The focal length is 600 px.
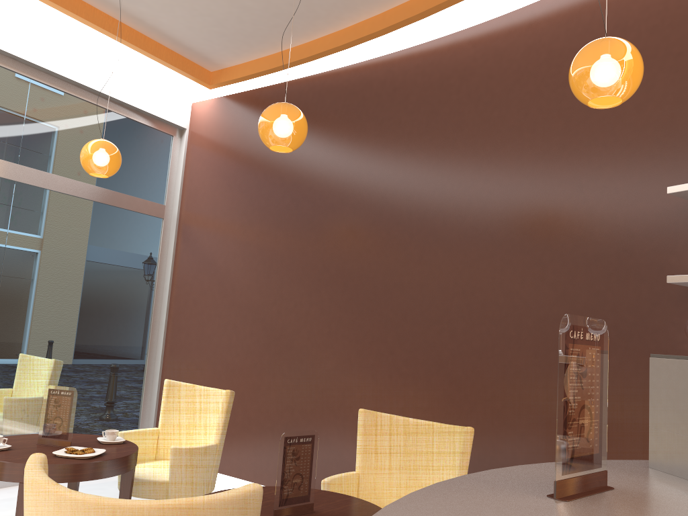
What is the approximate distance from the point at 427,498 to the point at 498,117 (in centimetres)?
343

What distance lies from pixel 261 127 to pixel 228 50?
251 cm

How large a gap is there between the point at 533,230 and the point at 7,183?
416 cm

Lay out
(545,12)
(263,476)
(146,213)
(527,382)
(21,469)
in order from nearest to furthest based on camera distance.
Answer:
(21,469) → (527,382) → (545,12) → (263,476) → (146,213)

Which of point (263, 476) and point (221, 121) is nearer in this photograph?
point (263, 476)

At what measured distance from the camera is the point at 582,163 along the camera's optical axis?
367cm

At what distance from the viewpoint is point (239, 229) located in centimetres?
577

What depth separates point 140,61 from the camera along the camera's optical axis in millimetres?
5693

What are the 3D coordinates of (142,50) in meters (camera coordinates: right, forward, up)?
(-1.83, 5.42, 1.88)

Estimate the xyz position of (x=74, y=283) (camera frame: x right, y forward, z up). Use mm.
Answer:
(-2439, 5387, -234)

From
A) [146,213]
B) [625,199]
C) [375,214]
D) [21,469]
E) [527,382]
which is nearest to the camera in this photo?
[21,469]

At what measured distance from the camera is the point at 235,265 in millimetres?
5729

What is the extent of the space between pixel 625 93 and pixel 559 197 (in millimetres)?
1313

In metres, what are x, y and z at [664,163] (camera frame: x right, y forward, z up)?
(1.75, 3.25, 0.51)

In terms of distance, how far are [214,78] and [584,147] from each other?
3.85 metres

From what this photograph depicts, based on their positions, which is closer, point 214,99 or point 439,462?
point 439,462

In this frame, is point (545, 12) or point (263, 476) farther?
point (263, 476)

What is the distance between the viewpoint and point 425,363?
4327 millimetres

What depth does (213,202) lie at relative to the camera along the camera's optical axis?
6.03 m

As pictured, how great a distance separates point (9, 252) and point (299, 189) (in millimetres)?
2470

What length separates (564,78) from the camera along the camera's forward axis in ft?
12.6

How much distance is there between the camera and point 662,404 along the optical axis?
177cm

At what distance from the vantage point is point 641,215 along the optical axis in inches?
131
